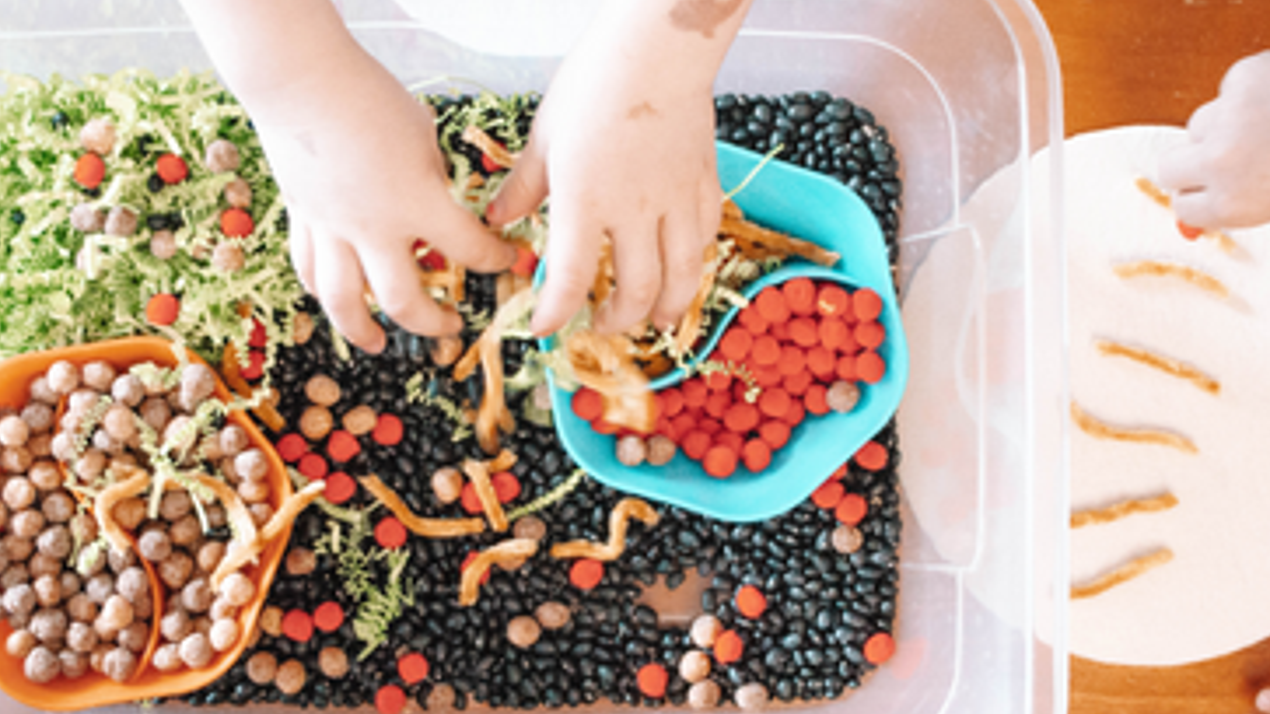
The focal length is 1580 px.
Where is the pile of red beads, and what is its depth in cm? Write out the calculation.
Pixel: (771, 376)
Opposite edges: (603, 432), (879, 309)
Apparent size = sqrt((879 - 603)**2 + (432 - 309)**2) = 302 px
Actual size ~ 11.9 cm
Depth = focal length * actual size / apparent size = 1580 * 11.9 / 302 = 62.3 cm
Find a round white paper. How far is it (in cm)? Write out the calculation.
Pixel: (1247, 435)
Opposite edges: (1170, 127), (1240, 645)
Apparent size = sqrt((1240 - 1170)**2 + (645 - 127)**2) = 523 px
Actual size ~ 21.2 cm
Depth = focal length * actual size / apparent size = 1580 * 21.2 / 523 = 64.0 cm
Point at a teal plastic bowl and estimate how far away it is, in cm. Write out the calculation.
Pixel: (813, 435)
Opposite edges: (690, 509), (855, 194)
Apparent size = sqrt((855 - 690)**2 + (509 - 194)**2) = 356 px
Actual size ~ 13.9 cm
Depth = focal length * actual size / apparent size = 1580 * 13.9 / 356 = 61.7 cm
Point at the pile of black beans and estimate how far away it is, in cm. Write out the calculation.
Pixel: (666, 554)
Opposite edges: (190, 701), (890, 428)
Apparent size = sqrt((890 - 190)**2 + (701 - 428)**2) = 751 px
Actual size ~ 29.7 cm
Depth = focal length * actual size / apparent size = 1580 * 29.7 / 751 = 62.5 cm
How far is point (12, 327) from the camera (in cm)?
60.3
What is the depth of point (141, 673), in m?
0.582
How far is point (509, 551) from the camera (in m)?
0.613
